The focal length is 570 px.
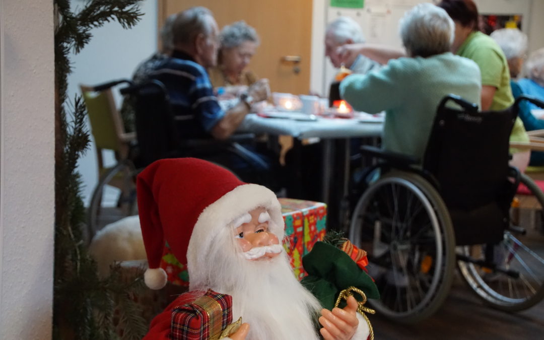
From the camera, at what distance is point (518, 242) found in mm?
2197

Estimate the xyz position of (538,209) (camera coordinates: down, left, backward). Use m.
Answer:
(0.16, -1.08, -2.32)

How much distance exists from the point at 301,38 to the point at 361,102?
8.65 ft

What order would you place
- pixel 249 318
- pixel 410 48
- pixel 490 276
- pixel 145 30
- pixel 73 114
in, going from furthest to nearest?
pixel 145 30
pixel 490 276
pixel 410 48
pixel 73 114
pixel 249 318

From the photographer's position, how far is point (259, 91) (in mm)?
2574

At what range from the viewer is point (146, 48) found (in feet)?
13.5

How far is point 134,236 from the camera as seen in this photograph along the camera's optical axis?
1.60m

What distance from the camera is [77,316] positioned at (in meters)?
1.09

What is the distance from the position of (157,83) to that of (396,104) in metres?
0.87

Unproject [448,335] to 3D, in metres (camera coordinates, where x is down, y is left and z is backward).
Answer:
(0.57, -0.60, -1.96)

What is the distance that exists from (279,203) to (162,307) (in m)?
0.63

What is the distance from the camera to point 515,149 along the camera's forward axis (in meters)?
2.31

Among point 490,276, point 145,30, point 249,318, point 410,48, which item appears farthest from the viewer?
point 145,30

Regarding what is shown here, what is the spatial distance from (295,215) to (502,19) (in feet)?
12.5

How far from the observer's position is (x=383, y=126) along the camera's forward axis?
2.20 metres

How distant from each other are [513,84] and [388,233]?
1280 millimetres

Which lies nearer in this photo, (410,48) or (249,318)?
(249,318)

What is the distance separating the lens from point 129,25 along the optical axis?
1104mm

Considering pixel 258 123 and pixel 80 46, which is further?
pixel 258 123

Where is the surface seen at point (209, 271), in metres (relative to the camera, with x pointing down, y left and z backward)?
(0.16, 0.10, -0.89)

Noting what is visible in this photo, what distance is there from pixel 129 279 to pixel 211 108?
1.24 m

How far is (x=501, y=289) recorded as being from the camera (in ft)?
8.04

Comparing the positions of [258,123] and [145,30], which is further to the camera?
[145,30]
